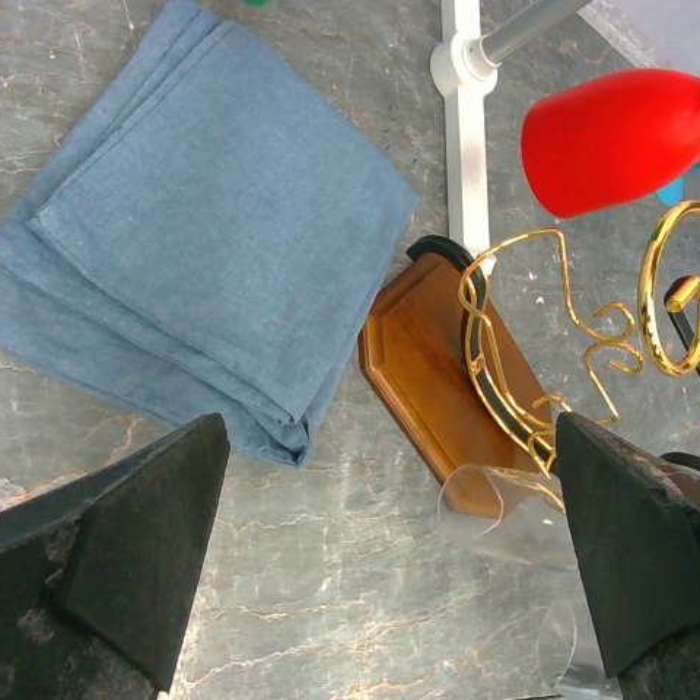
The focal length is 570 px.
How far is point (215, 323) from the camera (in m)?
0.34
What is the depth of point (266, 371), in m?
0.34
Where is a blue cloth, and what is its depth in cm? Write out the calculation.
Location: (188, 269)
Edge pixels: (54, 156), (370, 306)
Apparent span = √((370 - 54)² + (306 - 156)²) = 350 px
True span ≈ 20.5 cm
Depth = focal length × true span / apparent span = 570 × 20.5 / 350 = 33.4 cm
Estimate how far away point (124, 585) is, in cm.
9.3
